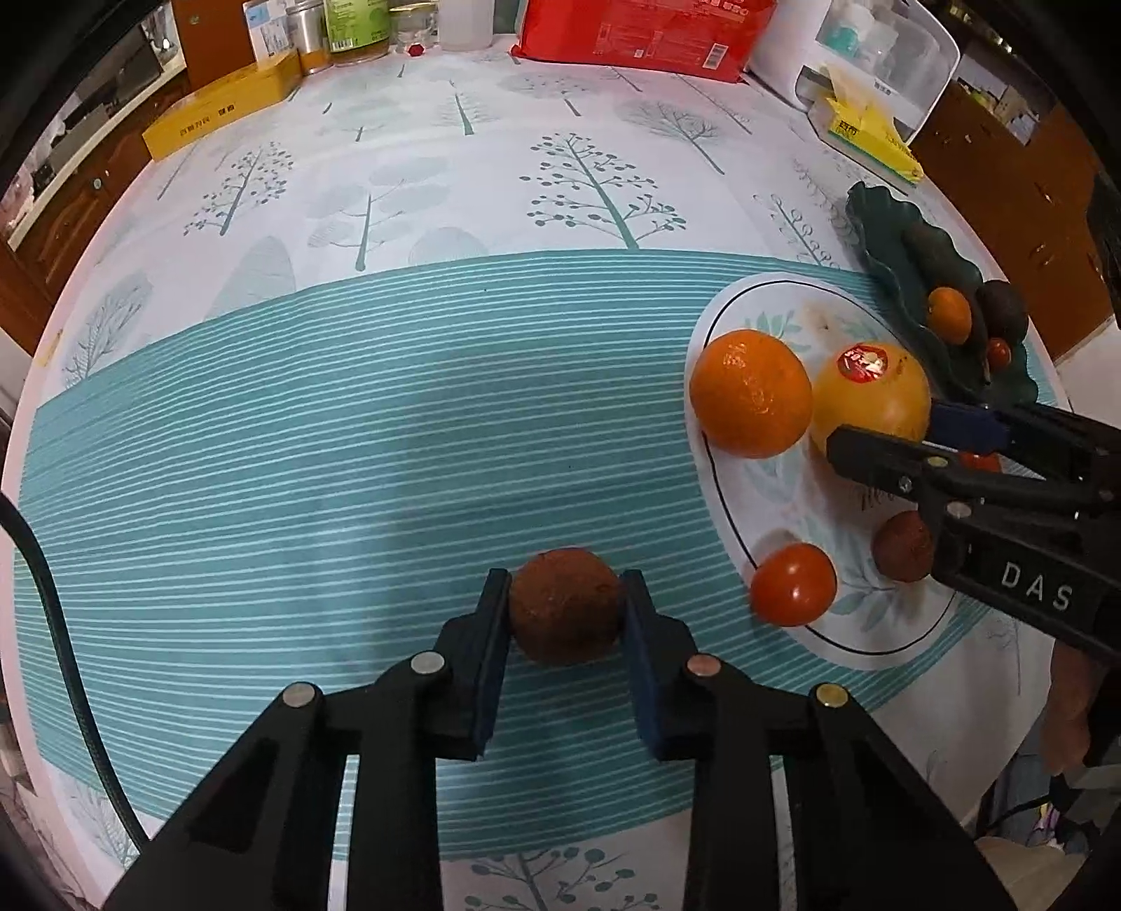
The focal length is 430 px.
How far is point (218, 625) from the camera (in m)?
0.109
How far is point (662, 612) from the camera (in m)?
0.130
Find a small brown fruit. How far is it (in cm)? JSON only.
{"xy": [566, 615], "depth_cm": 9.9}
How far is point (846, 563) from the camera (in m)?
0.143
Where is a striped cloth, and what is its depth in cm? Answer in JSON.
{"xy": [279, 435], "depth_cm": 13.4}
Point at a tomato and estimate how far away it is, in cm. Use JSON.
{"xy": [793, 585], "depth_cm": 11.5}
